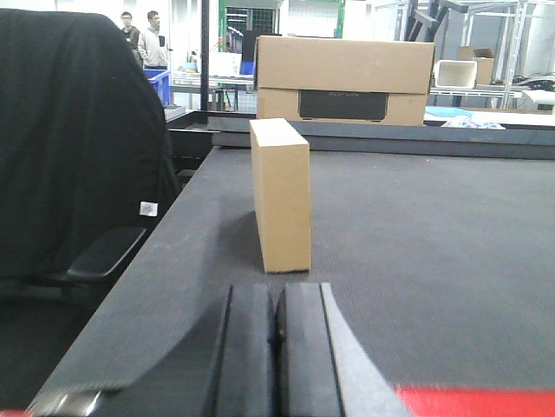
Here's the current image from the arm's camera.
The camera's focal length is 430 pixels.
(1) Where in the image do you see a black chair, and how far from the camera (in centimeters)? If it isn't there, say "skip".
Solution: (79, 148), 91.3 centimeters
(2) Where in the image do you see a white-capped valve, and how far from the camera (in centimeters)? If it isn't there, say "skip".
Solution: skip
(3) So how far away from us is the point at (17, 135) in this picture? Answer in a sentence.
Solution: The distance from the camera to the point at (17, 135) comes out to 88.7 centimeters.
